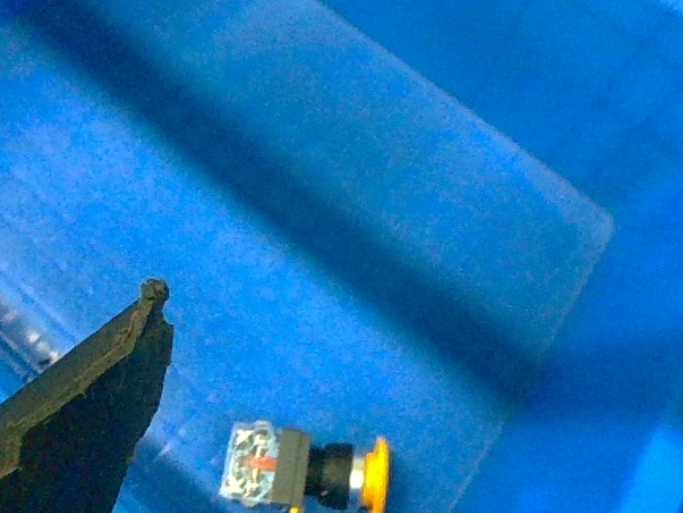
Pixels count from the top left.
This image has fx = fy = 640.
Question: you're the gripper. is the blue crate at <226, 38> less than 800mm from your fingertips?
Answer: Yes.

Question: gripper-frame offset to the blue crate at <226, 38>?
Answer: 117mm left, then 68mm down, then 354mm forward.

